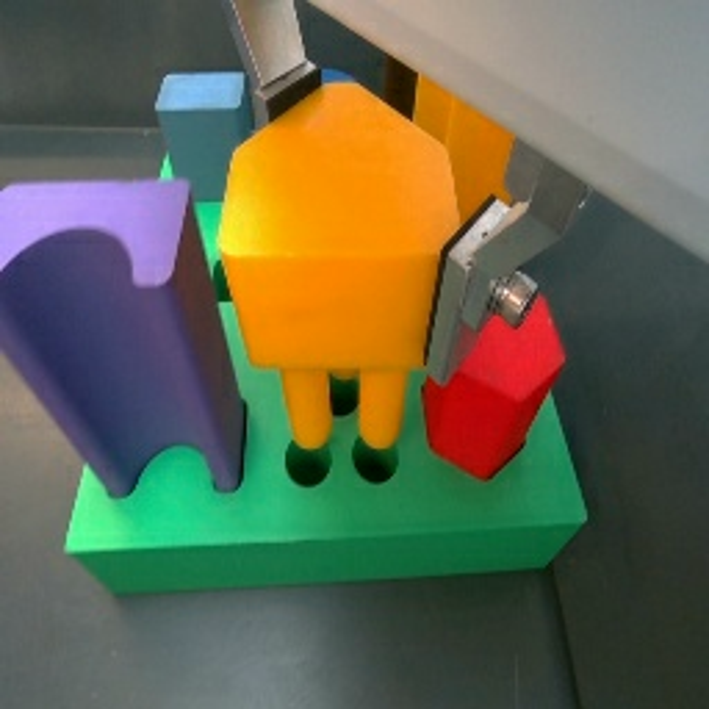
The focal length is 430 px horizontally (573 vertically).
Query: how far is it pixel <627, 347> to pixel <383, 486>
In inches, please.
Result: ~5.8 in
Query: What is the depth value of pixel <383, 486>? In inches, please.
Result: ~7.8 in
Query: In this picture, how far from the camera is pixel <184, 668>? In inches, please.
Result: ~8.2 in
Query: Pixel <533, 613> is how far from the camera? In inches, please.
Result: ~8.7 in
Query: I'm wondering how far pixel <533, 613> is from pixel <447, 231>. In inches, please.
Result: ~6.9 in
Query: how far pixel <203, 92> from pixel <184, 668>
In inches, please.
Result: ~9.3 in
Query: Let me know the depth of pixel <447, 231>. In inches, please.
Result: ~4.8 in
